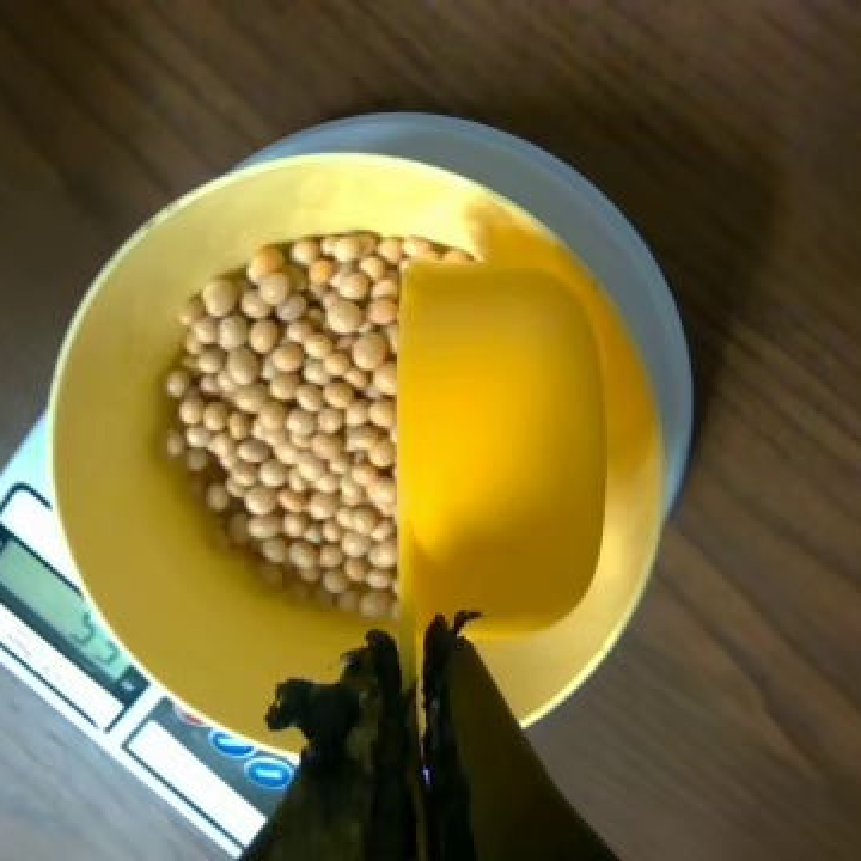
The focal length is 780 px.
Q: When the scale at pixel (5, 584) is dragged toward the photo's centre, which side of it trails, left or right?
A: left
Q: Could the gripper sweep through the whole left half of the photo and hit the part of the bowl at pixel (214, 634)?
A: yes
